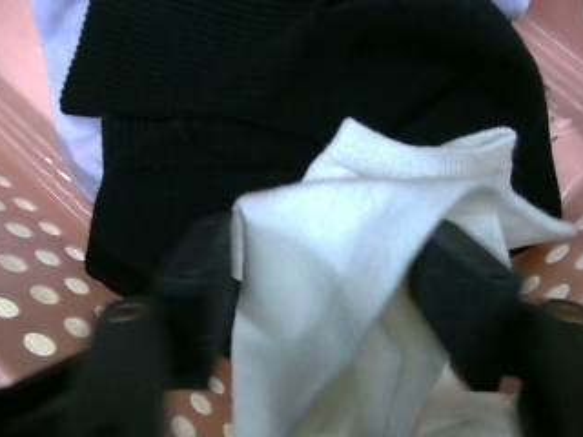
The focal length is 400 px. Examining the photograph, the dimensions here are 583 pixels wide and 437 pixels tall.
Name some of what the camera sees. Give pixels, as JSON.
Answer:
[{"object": "white sock", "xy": [330, 274]}]

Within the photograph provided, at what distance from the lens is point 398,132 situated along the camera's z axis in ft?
0.498

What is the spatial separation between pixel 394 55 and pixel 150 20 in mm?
100

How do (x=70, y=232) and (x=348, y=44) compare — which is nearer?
(x=348, y=44)

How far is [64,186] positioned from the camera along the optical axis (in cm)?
17.6

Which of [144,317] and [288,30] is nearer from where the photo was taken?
[144,317]

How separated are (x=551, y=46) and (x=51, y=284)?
205mm

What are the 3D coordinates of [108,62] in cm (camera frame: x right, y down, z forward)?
(-7.6, -6.4, 16.2)

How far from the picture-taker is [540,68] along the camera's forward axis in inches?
6.24

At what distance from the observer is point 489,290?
70mm

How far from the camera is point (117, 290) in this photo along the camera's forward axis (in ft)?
0.488

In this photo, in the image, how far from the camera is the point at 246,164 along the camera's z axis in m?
0.144

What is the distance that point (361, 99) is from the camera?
0.145m

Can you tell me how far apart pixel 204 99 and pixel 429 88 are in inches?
3.27

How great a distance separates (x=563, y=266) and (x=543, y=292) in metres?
0.010

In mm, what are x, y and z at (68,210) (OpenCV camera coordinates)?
(-99, -4, 174)

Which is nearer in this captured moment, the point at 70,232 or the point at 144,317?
the point at 144,317

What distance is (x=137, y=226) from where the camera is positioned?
0.461 feet
